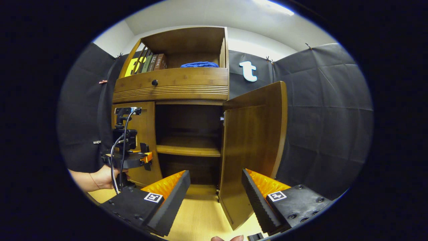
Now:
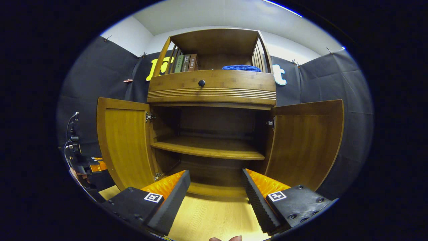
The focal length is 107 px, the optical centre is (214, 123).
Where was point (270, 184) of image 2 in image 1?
on the gripper
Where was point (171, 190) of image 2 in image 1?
on the gripper
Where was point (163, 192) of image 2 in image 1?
on the gripper
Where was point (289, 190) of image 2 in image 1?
on the gripper
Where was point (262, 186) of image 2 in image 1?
on the gripper
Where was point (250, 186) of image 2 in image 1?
on the gripper
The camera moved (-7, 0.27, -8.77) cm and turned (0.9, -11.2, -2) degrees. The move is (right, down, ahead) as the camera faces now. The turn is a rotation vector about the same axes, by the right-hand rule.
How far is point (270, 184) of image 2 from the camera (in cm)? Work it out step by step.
Match in image 1: it moves with the camera, so can't triangulate
Estimated depth ≈ 8.7 cm
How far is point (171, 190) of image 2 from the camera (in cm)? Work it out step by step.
Match in image 1: it moves with the camera, so can't triangulate
Estimated depth ≈ 8.4 cm
